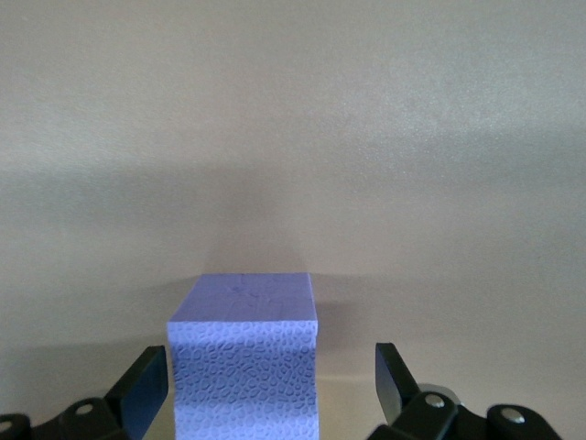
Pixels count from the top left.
I want to know how far pixel (222, 94) is from the camera. Answer in inches. Just the number.
Answer:
6.9
Distance between pixel (264, 319) and pixel (453, 145) please
Answer in inches. Just the number.
Answer:
5.2
Is pixel (164, 92) further away from the camera than pixel (264, 319)? Write 1 for yes and 0 for no.
Answer:
1
10 inches — is pixel (453, 145) closer than that to the camera? Write 1 for yes and 0 for no.
Answer:
1
How far off is pixel (93, 43) from whoever took this picture, in inches? Just the number.
Answer:
6.7
Quick one: depth of pixel (282, 338), in inches? Just the number.
Answer:
5.4
Next, the distance between pixel (282, 338) and pixel (222, 94). Answer in inches. Just the number.
Answer:
4.7
